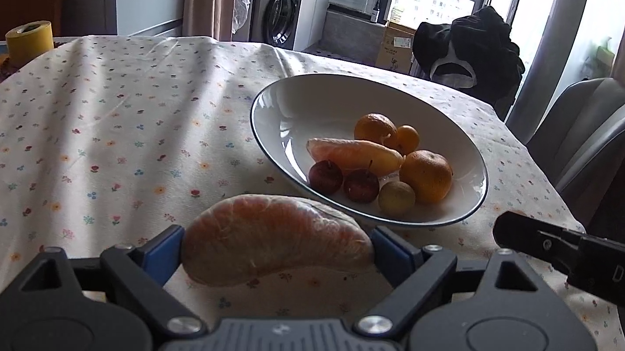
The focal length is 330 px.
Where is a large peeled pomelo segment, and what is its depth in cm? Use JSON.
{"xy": [275, 239], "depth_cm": 12.5}
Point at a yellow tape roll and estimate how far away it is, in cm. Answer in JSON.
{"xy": [29, 40], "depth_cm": 34.4}
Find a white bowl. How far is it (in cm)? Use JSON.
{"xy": [284, 106], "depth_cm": 29.0}
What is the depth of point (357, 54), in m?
2.641
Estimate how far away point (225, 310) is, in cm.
15.7
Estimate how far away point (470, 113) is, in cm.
41.6
